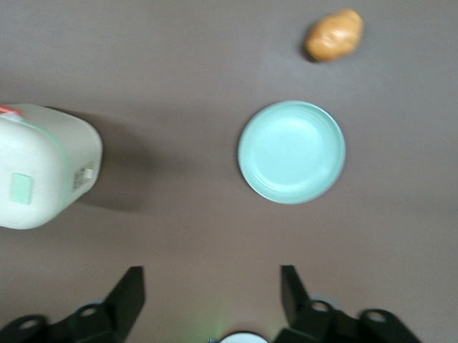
the button L-R distance from jaws: left by 0.29 m
the cooker L-R distance from jaws: left by 0.25 m
depth reading for the button: 0.38 m
tool tip to the cooker along axis: 0.23 m
